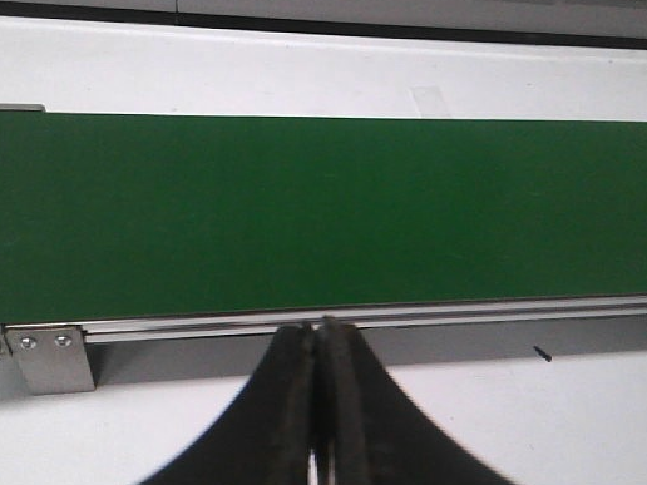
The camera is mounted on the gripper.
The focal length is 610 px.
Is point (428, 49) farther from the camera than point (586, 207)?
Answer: Yes
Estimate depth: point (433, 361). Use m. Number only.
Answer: 0.393
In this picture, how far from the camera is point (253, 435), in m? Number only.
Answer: 0.079
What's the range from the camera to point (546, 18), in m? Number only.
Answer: 0.627
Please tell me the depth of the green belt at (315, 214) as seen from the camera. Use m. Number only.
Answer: 0.361
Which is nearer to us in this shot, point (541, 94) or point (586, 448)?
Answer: point (586, 448)
